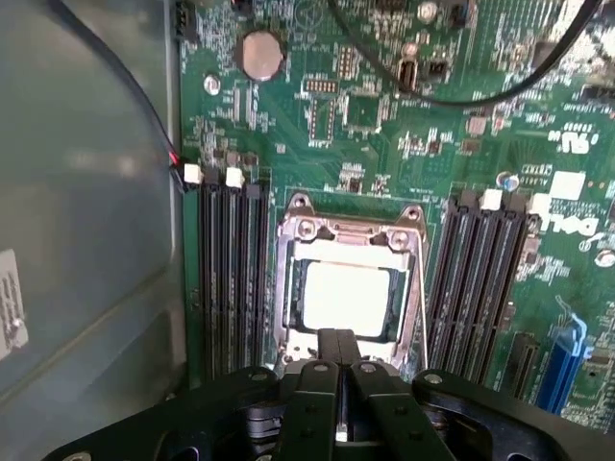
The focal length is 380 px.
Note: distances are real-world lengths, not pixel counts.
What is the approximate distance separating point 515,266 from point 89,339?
7.56 inches

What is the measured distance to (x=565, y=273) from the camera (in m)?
0.186

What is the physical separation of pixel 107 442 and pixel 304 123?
0.149 m

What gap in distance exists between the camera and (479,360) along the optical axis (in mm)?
204

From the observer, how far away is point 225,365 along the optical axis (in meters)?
0.230

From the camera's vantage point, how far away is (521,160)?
0.568 ft

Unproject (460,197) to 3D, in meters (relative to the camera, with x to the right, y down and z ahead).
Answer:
(0.067, -0.016, 0.165)

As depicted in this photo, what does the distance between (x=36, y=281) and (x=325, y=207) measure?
125mm

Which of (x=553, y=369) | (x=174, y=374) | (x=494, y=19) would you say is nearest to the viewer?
(x=494, y=19)

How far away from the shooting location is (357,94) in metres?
0.175

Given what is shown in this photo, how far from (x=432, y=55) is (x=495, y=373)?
0.557 ft

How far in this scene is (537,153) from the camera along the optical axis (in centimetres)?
17.1

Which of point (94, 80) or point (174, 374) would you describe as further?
point (174, 374)

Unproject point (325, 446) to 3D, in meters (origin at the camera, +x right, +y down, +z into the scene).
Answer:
(0.003, 0.040, 0.071)

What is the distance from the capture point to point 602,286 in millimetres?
186

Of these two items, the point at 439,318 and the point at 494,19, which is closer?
the point at 494,19

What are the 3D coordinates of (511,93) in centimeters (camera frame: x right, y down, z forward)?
(8.5, -5.9, 15.5)

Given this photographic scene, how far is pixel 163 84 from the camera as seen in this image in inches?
6.90

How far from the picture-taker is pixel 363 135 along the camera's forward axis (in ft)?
0.590

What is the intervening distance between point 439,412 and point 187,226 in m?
0.155

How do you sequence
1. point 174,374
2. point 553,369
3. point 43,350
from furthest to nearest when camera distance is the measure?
1. point 174,374
2. point 553,369
3. point 43,350

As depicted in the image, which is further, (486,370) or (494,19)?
(486,370)

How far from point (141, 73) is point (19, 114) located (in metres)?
0.065
